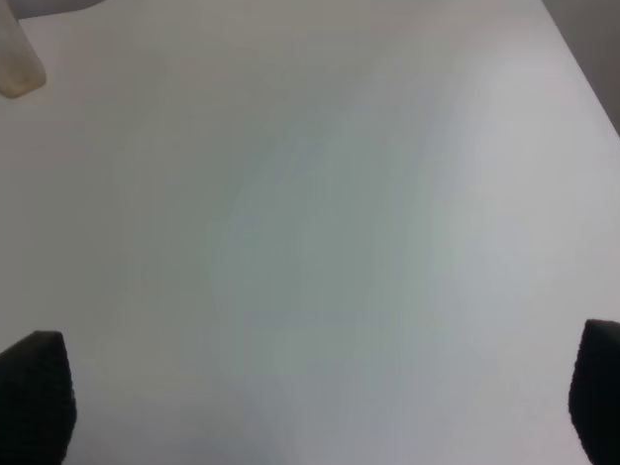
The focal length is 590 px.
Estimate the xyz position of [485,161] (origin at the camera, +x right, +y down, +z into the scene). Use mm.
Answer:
(124, -50, 424)

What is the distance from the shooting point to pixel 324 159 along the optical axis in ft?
1.435

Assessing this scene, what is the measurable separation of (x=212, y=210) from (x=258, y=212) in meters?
0.033

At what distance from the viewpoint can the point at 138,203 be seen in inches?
16.59

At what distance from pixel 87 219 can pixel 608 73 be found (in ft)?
1.531

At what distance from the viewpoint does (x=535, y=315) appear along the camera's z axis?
345 millimetres

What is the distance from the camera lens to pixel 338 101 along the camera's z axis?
1.566 feet

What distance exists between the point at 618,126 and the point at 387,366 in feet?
1.102

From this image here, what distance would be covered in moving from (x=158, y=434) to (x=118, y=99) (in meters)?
0.294

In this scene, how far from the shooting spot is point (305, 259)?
0.382 metres

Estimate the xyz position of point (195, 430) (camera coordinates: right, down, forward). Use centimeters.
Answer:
(-6.0, 10.5, 31.6)

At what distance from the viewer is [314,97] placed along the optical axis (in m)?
0.482

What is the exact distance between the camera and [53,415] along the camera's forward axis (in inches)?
4.36

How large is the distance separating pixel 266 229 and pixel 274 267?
0.032m

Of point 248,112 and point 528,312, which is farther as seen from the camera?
point 248,112

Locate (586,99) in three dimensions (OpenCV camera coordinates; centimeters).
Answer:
(20.8, -10.0, 45.7)

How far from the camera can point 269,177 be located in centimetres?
42.9

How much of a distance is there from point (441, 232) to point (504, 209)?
0.046 meters

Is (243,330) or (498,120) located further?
(498,120)

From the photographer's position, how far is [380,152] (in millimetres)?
438
